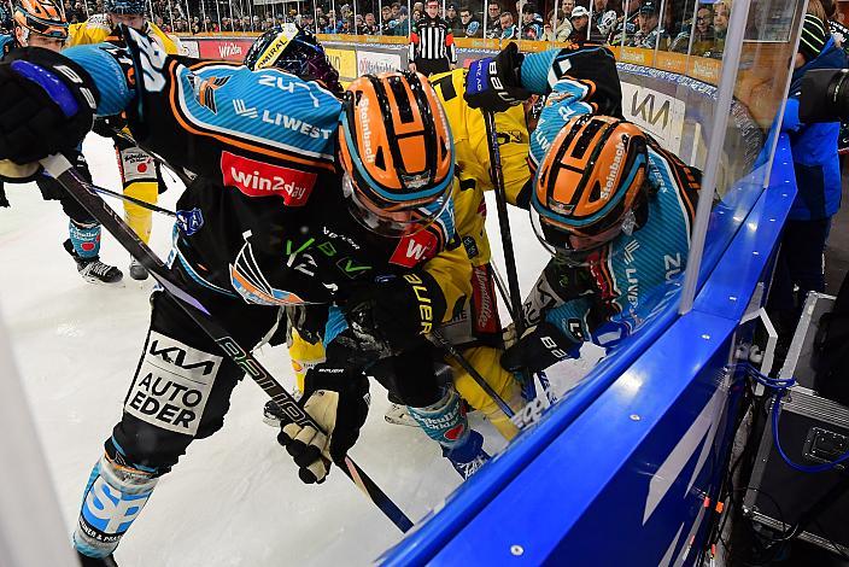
Does a 0.06 metres opening suffice to grasp the ice skate located at (94,268) across its width? Return a boolean. false
How wide is the orange helmet with cage located at (396,152) from the gripper's point of view, in m? A rough figure will do. 0.2 metres
What is the longest dimension of the ice skate located at (94,268), in m? A rough figure will do. 0.3 metres
How long is the orange helmet with cage located at (396,152) please, in m? A rough figure will do. 0.3 metres
Does the width of the hockey glove located at (331,415) exceed 0.4 metres? Return a boolean. false
